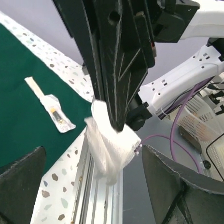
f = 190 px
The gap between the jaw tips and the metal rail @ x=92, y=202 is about 288 mm.
